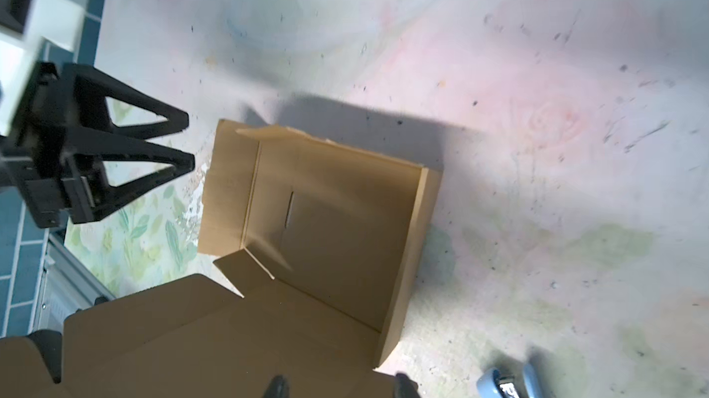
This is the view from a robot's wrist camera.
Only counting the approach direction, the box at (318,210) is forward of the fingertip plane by ten inches.
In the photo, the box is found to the left of the gripper.
